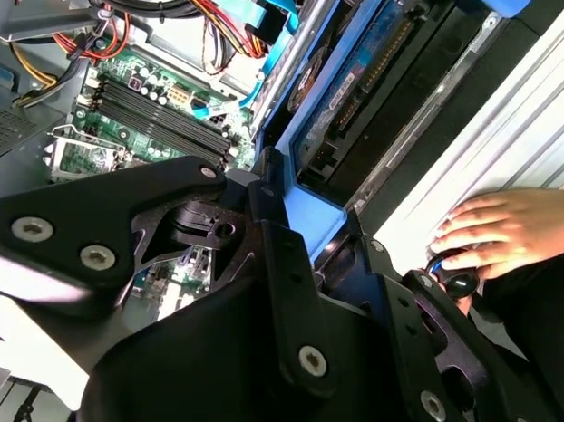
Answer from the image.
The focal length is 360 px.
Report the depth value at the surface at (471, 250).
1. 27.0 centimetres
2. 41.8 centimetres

2

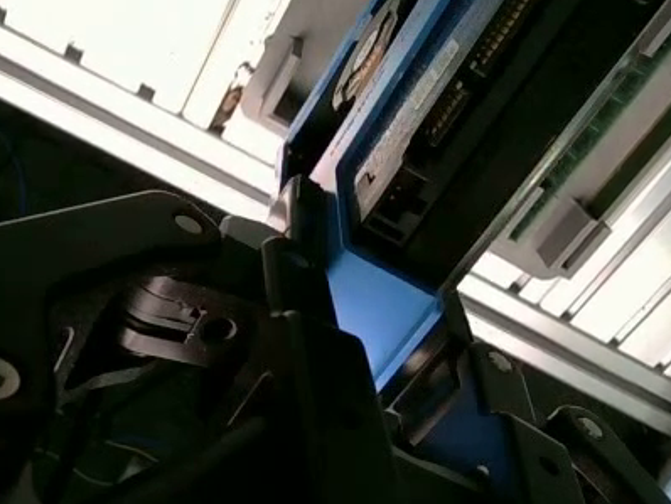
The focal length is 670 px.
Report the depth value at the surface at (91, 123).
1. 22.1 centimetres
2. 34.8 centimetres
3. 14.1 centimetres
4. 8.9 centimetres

2

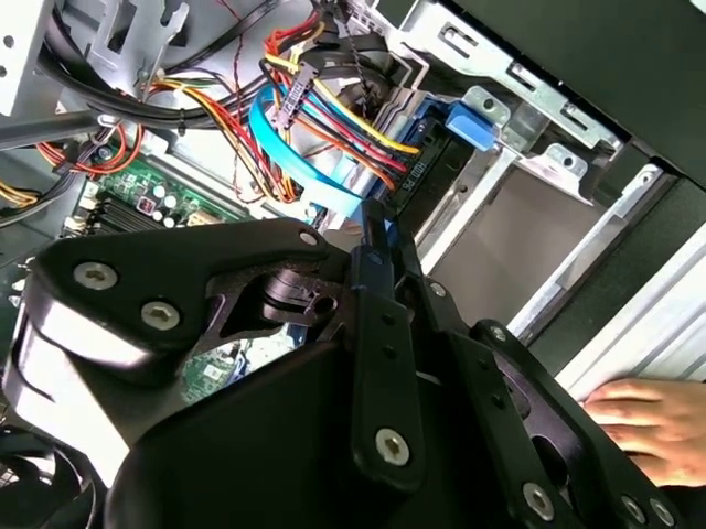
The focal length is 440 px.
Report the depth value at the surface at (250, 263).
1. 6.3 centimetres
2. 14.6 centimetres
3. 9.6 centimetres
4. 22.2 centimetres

3

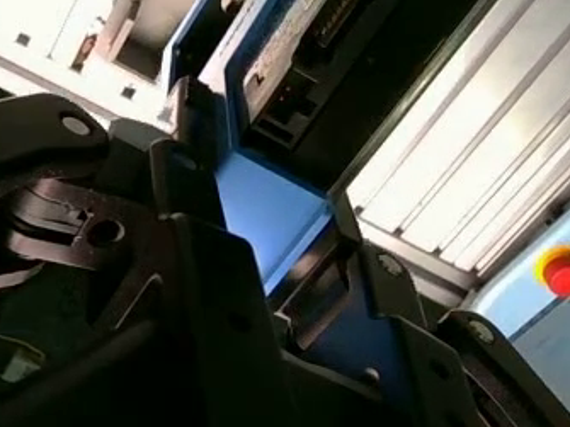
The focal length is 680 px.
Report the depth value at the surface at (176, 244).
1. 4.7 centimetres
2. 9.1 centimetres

2

